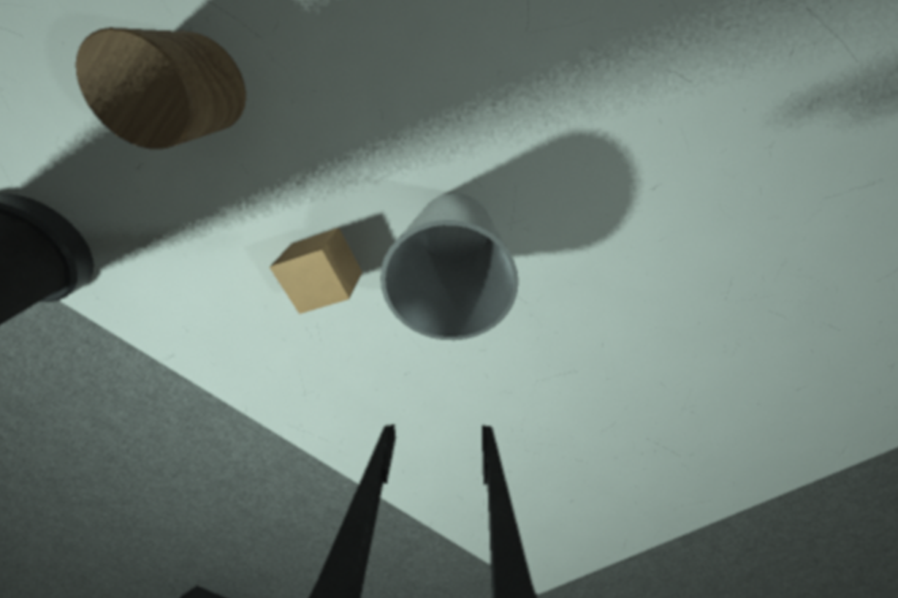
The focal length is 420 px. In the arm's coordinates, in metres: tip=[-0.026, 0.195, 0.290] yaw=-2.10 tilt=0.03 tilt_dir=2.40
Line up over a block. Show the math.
Block: at (317, 271)
Where the gripper would land: (457, 222)
Gap right in the image ≈ -0.101 m
Gap up in the image ≈ -0.025 m
Image right, in the arm's axes = (cos(yaw), sin(yaw)) = (cos(-2.10), sin(-2.10)) = (-0.505, -0.863)
Image up, in the arm's axes = (-sin(yaw), cos(yaw)) = (0.863, -0.505)
Move = gap right * image right + gap up * image up = -0.101 * (-0.505, -0.863) + (-0.025) * (0.863, -0.505) = (0.029, 0.100) m
New position = tip + move = (-0.026, 0.195) + (0.029, 0.100) = (0.003, 0.295) m
Distance to move = sqrt(0.029^2 + 0.100^2) = 0.104 m
Lined up before moving (within 0.02 m)? 0.104 >= 0.02, so no
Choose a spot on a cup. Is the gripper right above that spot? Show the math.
Cup: at (450, 271)
Where the gripper would land: (457, 222)
Gap right in the image ≈ -0.004 m
Gap up in the image ≈ -0.036 m
Image right, in the arm's axes = (cos(yaw), sin(yaw)) = (cos(-2.10), sin(-2.10)) = (-0.505, -0.863)
Image up, in the arm's axes = (-sin(yaw), cos(yaw)) = (0.863, -0.505)
Move = gap right * image right + gap up * image up = -0.004 * (-0.505, -0.863) + (-0.036) * (0.863, -0.505) = (-0.029, 0.022) m
New position = tip + move = (-0.026, 0.195) + (-0.029, 0.022) = (-0.055, 0.217) m
Distance to move = sqrt((-0.029)^2 + 0.022^2) = 0.036 m
Lined up (within 0.02 m)? 0.036 >= 0.02, so no
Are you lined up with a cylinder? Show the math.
Cylinder: at (159, 84)
Where the gripper would land: (457, 222)
Gap right in the image ≈ -0.159 m
Gap up in the image ≈ 0.102 m
Image right, in the arm's axes = (cos(yaw), sin(yaw)) = (cos(-2.10), sin(-2.10)) = (-0.505, -0.863)
Image up, in the arm's axes = (-sin(yaw), cos(yaw)) = (0.863, -0.505)
Move = gap right * image right + gap up * image up = -0.159 * (-0.505, -0.863) + 0.102 * (0.863, -0.505) = (0.168, 0.086) m
New position = tip + move = (-0.026, 0.195) + (0.168, 0.086) = (0.142, 0.281) m
Distance to move = sqrt(0.168^2 + 0.086^2) = 0.189 m
Lined up (within 0.02 m)? 0.189 >= 0.02, so no
